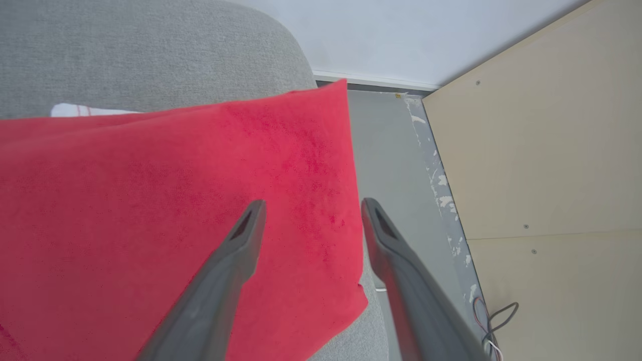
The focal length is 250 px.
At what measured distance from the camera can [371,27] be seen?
501 millimetres

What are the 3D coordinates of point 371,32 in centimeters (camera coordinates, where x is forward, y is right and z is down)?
(51.6, 11.0, -35.6)

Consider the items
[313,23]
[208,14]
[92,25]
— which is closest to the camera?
[92,25]

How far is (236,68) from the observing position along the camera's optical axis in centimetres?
23.7

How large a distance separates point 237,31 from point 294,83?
3.00 inches

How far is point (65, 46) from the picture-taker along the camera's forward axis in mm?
164

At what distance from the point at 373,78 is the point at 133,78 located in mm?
636

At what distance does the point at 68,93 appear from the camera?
0.158 metres

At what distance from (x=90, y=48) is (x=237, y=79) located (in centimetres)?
11.0

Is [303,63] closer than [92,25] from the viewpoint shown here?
No

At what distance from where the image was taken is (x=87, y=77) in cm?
16.7

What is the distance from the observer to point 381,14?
1.560 ft

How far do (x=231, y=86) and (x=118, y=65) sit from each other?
8.5 centimetres

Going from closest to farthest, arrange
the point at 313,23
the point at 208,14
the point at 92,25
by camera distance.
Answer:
the point at 92,25, the point at 208,14, the point at 313,23

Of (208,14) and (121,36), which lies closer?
(121,36)

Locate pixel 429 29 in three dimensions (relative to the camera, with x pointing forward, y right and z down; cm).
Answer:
(55.1, 25.0, -39.0)

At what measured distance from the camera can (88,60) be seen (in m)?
0.170

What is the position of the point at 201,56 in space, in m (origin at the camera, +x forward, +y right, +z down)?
(0.220, -0.108, -0.130)

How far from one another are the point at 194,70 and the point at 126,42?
5.1 centimetres

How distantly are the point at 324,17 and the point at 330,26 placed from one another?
30 mm

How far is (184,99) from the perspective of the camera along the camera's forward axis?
0.657ft

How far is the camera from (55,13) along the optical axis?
0.545 ft

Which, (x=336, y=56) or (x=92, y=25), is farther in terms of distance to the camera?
(x=336, y=56)
